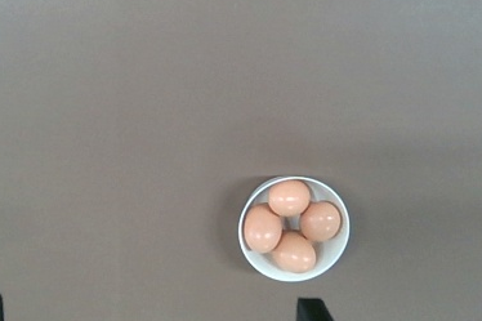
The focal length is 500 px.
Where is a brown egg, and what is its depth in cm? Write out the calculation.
Location: (320, 222)
Edges: (299, 221), (340, 221)
Size in the image = 340 - 299 = 41 px
Actual size ≈ 4.3 cm
Distance = focal length · actual size / size in the image = 500 · 4.3 / 41 = 52.4 cm
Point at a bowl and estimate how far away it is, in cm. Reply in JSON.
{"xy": [329, 250], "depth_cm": 54.6}
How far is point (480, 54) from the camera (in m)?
0.54
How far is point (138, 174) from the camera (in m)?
0.57
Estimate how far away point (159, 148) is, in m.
0.56
